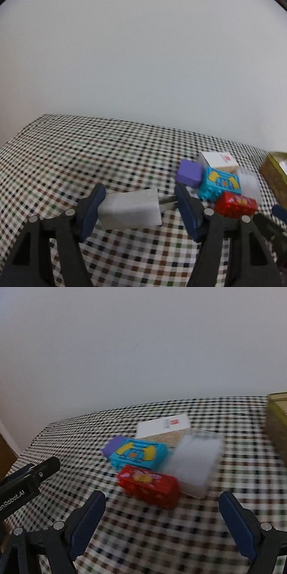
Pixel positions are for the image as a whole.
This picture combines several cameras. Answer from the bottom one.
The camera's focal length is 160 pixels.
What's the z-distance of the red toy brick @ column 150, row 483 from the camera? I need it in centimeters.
15.4
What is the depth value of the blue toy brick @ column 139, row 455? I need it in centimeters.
19.3
